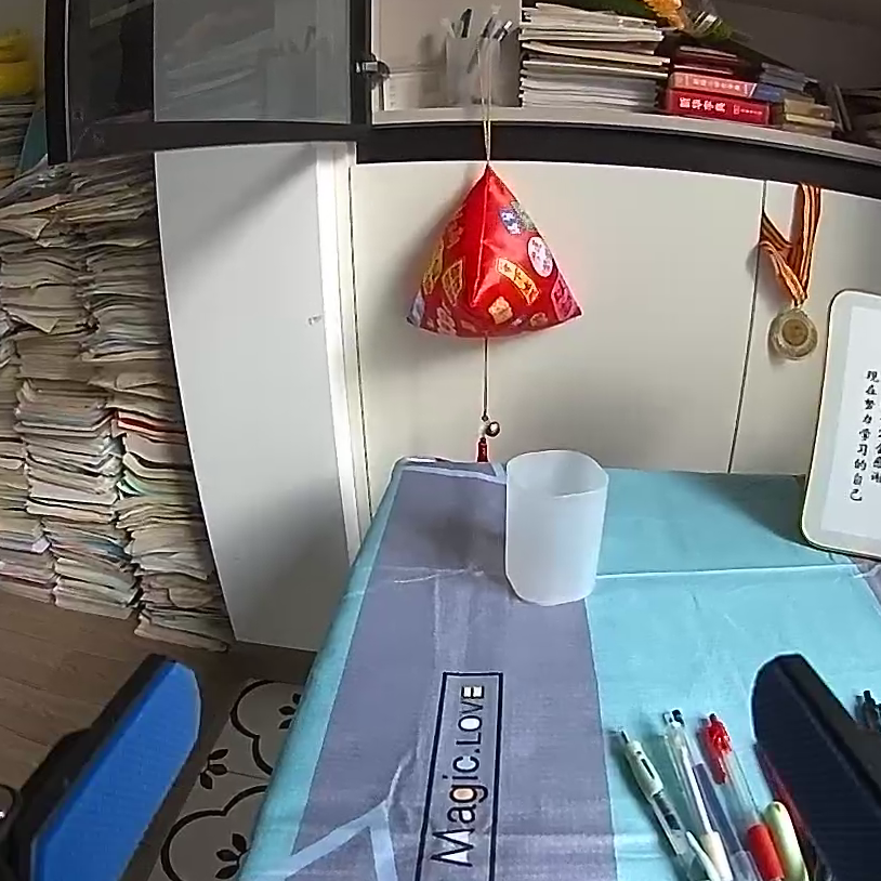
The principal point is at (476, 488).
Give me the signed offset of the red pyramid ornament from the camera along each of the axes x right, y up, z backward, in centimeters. (1.1, 21.3, -67.2)
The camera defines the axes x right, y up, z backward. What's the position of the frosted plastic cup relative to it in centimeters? (5.0, -4.0, -46.2)
